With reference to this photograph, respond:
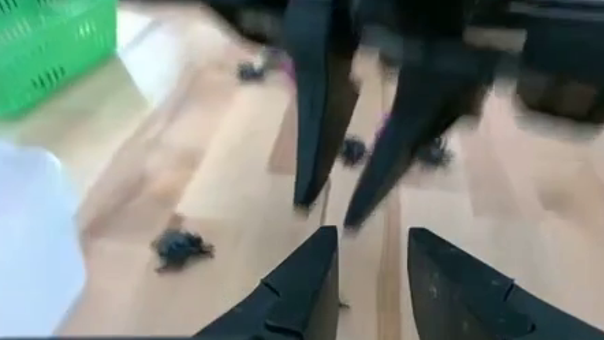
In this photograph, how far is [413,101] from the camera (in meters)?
0.169

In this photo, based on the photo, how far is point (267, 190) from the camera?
0.275m

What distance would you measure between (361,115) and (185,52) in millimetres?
186

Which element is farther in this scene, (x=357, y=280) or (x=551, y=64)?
(x=357, y=280)

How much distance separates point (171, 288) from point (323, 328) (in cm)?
16.7

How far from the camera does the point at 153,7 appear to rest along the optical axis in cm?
50.4

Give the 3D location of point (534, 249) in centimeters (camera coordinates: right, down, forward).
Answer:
(12.9, 4.4, 23.6)

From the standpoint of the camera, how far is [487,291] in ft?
0.229

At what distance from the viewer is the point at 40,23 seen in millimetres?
433

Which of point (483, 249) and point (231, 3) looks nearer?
point (231, 3)

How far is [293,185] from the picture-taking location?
0.914 feet

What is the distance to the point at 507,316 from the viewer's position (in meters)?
0.062

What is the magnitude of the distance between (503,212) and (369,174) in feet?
0.405

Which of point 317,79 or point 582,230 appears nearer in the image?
point 317,79

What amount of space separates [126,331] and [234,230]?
73 mm

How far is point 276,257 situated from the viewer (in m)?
0.235

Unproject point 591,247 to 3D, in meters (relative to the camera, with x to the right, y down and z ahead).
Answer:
(0.163, 0.044, 0.236)

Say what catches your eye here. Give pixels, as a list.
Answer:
- green bin (4, 36)
